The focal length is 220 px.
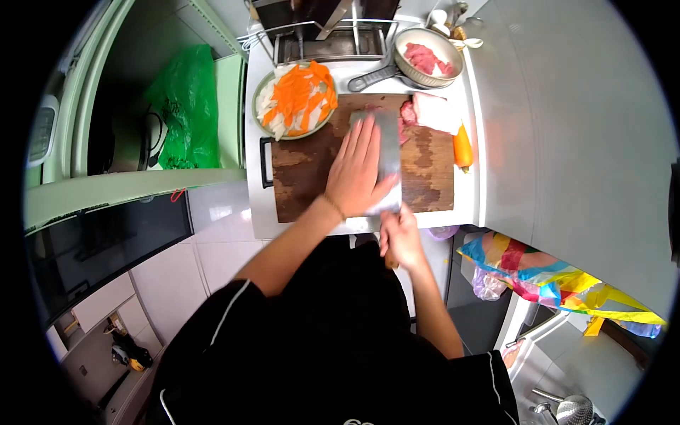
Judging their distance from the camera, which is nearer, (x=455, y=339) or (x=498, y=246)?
(x=455, y=339)

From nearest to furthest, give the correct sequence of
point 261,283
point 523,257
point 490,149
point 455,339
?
point 261,283, point 455,339, point 523,257, point 490,149

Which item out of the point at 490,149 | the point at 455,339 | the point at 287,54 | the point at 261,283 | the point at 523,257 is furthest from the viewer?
the point at 490,149

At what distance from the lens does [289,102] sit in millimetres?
404

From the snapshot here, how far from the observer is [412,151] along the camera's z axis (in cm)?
49.7

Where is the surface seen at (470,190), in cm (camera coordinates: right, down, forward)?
(31.1, -6.1, 53.3)

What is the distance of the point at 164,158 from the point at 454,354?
2.887 feet

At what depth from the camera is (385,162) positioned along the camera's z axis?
373mm

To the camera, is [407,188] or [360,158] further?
[407,188]

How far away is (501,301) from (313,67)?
106.8 centimetres

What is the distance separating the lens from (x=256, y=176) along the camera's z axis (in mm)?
491

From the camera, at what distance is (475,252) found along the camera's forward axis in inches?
21.94

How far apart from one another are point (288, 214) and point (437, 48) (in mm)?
561

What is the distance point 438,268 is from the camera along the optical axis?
1.494 m

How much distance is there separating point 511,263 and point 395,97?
18.71 inches

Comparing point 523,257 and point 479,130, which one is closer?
point 523,257

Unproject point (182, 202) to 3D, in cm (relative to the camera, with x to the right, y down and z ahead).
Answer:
(-119.0, -7.3, 116.3)

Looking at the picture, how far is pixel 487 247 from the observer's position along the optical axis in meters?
0.512

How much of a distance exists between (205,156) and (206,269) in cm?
131.2

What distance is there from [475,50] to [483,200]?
0.432m

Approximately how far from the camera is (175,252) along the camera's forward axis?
3.600ft

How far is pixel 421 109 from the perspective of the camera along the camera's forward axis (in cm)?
43.5

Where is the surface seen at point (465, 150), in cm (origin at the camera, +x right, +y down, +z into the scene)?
(27.7, -15.7, 48.8)
